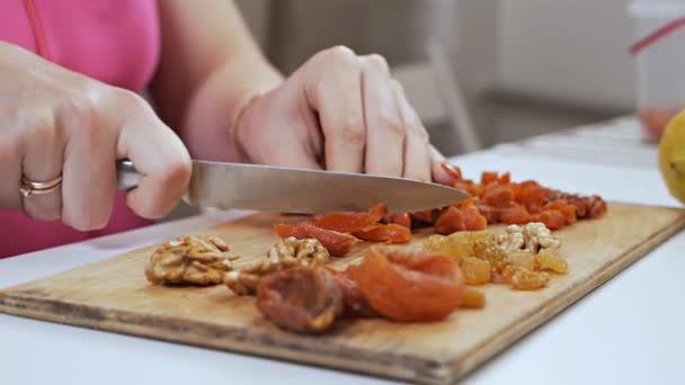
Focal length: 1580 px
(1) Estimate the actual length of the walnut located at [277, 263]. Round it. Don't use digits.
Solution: Five centimetres.
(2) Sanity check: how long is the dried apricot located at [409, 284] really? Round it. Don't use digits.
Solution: Five centimetres.
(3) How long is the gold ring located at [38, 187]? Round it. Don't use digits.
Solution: Two centimetres.
